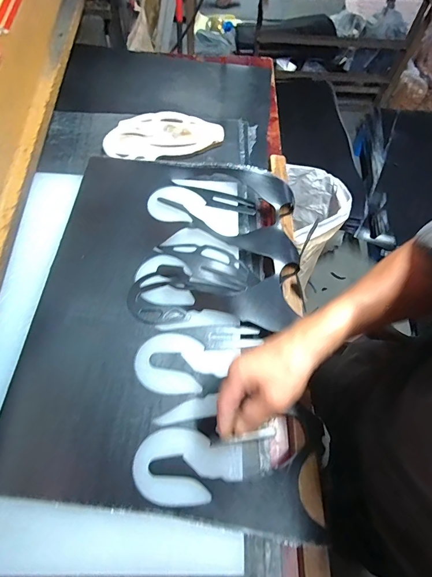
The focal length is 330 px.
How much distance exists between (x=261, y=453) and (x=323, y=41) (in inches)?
82.51

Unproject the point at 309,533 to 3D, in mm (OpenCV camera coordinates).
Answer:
(119, 313, 427)

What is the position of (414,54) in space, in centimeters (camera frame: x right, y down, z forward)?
(107.2, -126.2, 180.9)

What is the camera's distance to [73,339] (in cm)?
50.0

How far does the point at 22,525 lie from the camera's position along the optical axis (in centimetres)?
40.0

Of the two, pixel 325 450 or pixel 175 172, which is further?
pixel 175 172

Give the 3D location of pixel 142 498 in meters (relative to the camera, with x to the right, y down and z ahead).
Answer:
(-0.093, 0.266, 0.424)

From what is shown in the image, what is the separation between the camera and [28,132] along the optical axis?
1.878ft

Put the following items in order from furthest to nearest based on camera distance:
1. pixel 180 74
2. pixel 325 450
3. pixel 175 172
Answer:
pixel 180 74 → pixel 175 172 → pixel 325 450

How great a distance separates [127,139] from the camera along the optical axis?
68.1 cm

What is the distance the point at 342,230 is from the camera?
1.49 m

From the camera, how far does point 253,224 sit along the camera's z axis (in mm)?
639

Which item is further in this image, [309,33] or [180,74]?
[309,33]

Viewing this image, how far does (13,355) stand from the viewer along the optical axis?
500 mm

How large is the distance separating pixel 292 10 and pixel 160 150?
2.25 meters

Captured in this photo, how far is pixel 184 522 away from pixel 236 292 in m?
0.32

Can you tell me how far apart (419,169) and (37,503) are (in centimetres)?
187.8

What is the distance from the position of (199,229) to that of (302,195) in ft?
2.49

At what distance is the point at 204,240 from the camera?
57.5 centimetres

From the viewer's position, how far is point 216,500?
0.43 m

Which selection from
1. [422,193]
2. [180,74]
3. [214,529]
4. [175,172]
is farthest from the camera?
[422,193]

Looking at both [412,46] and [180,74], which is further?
[412,46]

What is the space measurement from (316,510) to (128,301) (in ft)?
1.29
